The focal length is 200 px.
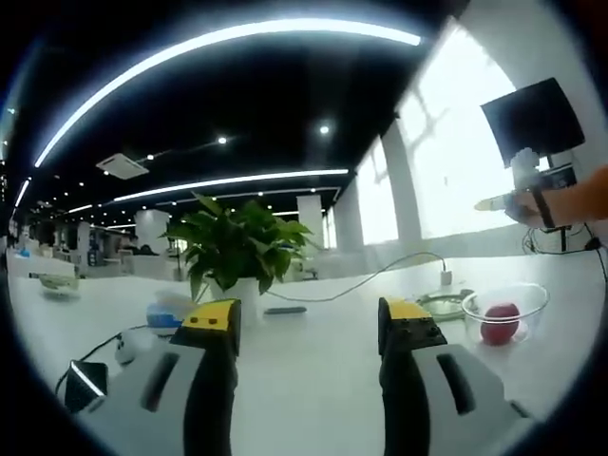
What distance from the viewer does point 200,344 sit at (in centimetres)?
6.4

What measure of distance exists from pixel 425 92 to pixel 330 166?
2.807 m

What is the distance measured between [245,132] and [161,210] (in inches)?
145.82

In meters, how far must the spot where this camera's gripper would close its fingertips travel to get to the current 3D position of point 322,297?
0.623

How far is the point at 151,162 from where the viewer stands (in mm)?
3044

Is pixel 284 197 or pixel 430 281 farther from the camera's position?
pixel 284 197

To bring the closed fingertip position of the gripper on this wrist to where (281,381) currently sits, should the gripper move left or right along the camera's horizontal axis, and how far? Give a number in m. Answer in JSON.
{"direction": "left", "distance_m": 0.037}

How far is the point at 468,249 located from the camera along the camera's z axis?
4.509 feet

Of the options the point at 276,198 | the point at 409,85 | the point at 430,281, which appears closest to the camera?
the point at 430,281

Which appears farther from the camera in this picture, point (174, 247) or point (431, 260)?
point (174, 247)

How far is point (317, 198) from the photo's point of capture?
5944 millimetres

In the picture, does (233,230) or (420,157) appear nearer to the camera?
(233,230)

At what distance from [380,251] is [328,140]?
2206 millimetres

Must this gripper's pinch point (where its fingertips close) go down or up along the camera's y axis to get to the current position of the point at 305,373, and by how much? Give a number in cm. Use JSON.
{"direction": "down", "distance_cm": 17.1}

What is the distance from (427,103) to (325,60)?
1281 mm

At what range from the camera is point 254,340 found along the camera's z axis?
34.5 cm

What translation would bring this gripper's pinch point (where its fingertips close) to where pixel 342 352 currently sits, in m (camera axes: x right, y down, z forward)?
(0.056, 0.174, 0.156)

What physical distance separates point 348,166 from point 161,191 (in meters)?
4.616

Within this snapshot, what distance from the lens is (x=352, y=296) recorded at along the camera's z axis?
2.171ft

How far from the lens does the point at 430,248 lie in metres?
1.984

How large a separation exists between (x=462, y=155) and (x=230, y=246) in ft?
6.424

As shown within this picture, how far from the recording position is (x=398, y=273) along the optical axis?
1.000 metres

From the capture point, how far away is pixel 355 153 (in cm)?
388.9

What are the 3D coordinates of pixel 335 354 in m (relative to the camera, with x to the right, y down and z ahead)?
(0.042, 0.225, 0.276)

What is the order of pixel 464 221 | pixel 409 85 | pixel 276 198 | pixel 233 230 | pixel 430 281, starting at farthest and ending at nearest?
pixel 276 198 → pixel 409 85 → pixel 464 221 → pixel 430 281 → pixel 233 230

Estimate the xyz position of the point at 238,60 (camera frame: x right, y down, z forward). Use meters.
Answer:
(-0.828, -1.830, 1.670)

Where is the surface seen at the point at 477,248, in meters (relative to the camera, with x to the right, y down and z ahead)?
(1.425, 0.252, 1.266)
